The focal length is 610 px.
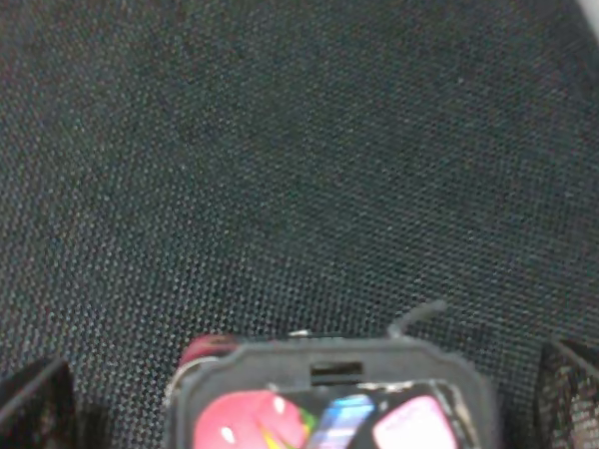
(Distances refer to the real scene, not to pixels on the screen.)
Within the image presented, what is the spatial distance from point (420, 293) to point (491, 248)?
0.023 meters

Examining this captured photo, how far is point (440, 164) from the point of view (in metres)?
0.164

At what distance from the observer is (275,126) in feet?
0.518

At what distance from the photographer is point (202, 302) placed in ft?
0.490

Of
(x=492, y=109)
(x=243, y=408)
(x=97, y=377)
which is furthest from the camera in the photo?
(x=492, y=109)

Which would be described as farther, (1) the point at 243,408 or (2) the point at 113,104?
(2) the point at 113,104

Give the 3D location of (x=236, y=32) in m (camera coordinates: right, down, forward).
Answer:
(-0.016, -0.050, 0.159)

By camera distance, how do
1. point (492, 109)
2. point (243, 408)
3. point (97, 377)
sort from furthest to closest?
point (492, 109), point (97, 377), point (243, 408)

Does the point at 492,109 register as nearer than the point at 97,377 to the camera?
No

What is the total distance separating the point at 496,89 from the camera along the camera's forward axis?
168 millimetres

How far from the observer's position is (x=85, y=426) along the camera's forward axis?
141mm

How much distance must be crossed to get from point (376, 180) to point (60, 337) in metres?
0.087

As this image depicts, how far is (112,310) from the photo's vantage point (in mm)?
146

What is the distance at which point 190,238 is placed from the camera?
0.151 metres

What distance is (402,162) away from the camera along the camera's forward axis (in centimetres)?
16.2

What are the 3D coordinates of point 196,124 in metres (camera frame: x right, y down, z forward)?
(-0.026, -0.025, 0.155)

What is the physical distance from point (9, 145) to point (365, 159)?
0.288 feet

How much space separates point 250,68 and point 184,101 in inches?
0.76

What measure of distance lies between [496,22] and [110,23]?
0.339ft

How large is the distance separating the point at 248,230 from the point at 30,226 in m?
0.051

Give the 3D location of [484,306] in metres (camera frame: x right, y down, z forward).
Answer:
(0.048, 0.022, 0.159)

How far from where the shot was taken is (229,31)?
0.159m
